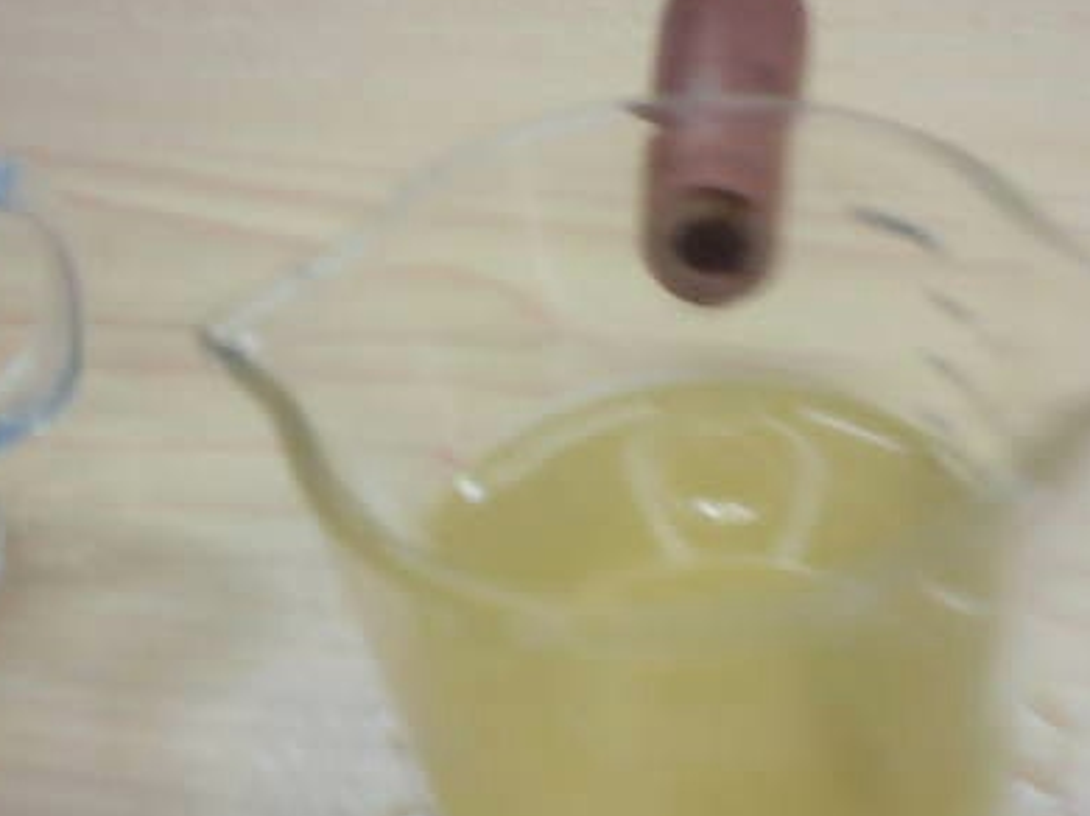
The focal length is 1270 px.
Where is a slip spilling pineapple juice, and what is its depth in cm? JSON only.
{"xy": [702, 716], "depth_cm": 12.4}
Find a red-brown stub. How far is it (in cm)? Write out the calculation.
Location: (733, 18)
Edges: (651, 121), (787, 138)
Size in pixels = sqrt((787 - 651)^2 + (138 - 121)^2) = 137 px
True size ≈ 1.4 cm
Distance from the camera = focal length * true size / size in pixels = 1270 * 1.4 / 137 = 13.0 cm
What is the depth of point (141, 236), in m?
0.203
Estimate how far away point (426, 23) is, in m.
0.245
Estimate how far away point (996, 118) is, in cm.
20.6
